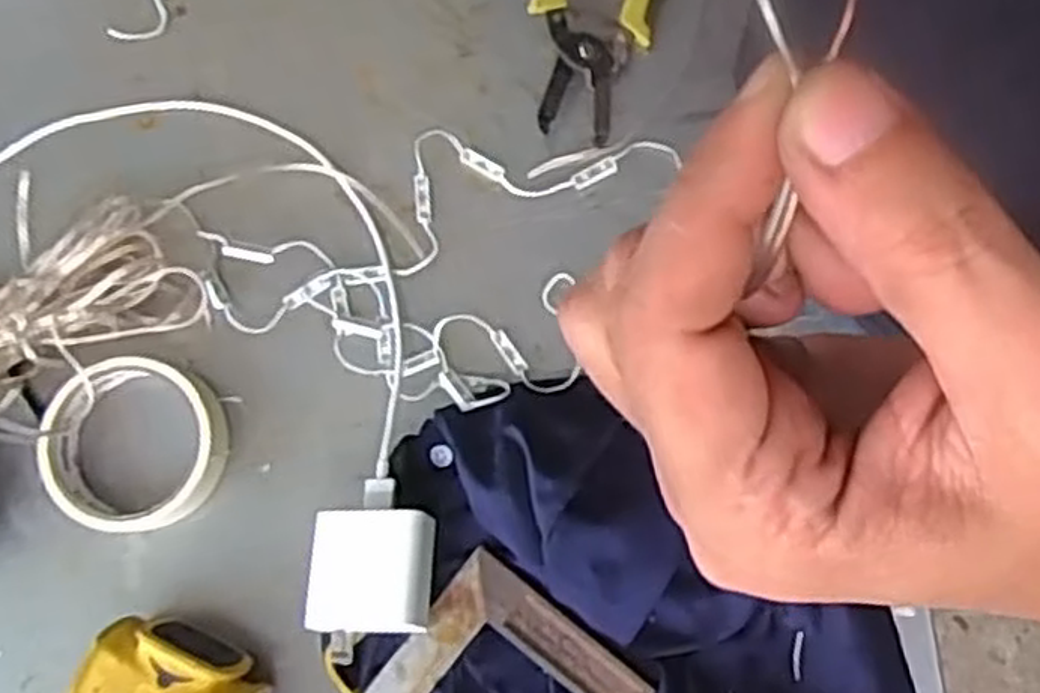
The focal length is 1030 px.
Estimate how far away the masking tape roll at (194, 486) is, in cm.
53.8
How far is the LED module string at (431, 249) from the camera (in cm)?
55.5
